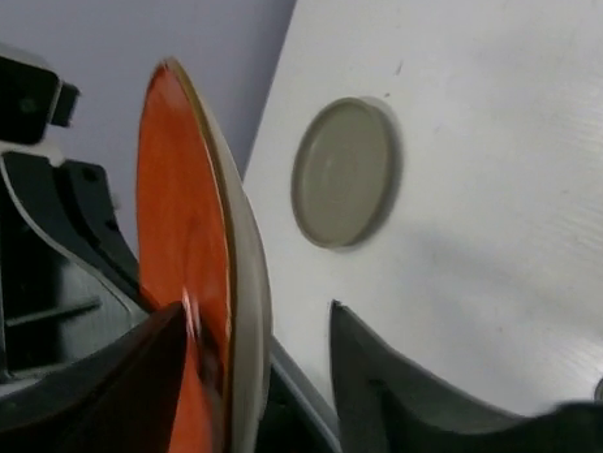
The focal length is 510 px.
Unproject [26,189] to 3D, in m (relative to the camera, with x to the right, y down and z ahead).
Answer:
(-0.117, -0.016, 0.212)

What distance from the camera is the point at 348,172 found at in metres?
0.494

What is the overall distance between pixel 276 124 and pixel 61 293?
0.455 meters

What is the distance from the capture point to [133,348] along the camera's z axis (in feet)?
0.333

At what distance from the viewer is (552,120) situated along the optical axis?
0.339 meters

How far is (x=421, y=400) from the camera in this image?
0.078 metres

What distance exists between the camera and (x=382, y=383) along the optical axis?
3.40 inches

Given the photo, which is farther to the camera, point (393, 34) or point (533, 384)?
point (393, 34)

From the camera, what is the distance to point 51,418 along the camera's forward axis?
0.206 feet

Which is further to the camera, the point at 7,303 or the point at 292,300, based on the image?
the point at 292,300

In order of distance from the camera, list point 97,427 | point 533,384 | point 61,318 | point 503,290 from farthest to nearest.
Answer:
point 503,290, point 533,384, point 61,318, point 97,427

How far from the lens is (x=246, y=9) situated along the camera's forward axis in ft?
2.092

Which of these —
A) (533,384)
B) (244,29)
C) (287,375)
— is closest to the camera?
(533,384)

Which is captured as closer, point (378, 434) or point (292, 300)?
point (378, 434)

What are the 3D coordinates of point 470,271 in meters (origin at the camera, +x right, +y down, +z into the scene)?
(0.122, 0.033, 0.376)

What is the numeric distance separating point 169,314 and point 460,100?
1.103 ft

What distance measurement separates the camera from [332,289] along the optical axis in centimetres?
50.3

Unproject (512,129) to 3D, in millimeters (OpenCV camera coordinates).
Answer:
(145, -66, 362)

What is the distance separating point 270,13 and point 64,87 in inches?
17.66

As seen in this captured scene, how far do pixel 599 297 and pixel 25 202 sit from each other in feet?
1.003

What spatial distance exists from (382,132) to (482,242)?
0.140 meters

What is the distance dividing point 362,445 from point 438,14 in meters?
0.415

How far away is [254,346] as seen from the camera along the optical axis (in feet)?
0.324
